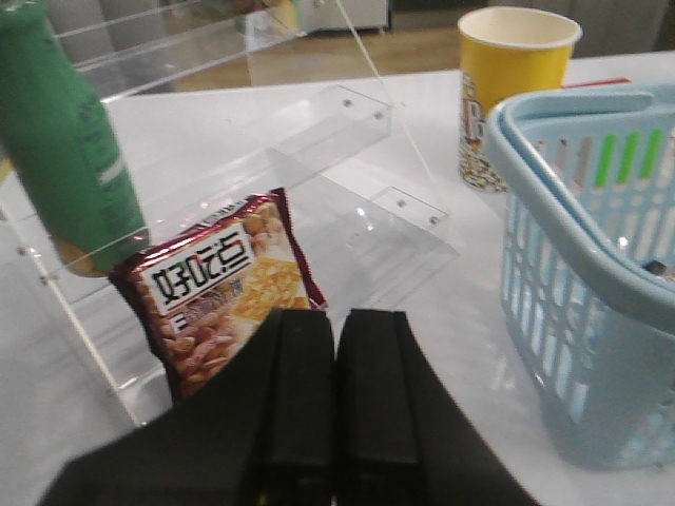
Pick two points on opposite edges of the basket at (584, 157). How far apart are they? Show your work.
Physical size: about 25.9 cm
Opposite edges: (579, 90), (579, 452)
Apparent size = 452 - 90 = 362 px
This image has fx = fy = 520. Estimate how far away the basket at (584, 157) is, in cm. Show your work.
Distance = focal length * physical size / apparent size = 520 * 25.9 / 362 = 37.2 cm
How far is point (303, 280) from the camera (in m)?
0.440
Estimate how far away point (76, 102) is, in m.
0.311
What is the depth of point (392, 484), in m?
0.070
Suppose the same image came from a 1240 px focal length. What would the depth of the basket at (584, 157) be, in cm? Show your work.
Distance = focal length * physical size / apparent size = 1240 * 25.9 / 362 = 88.7 cm
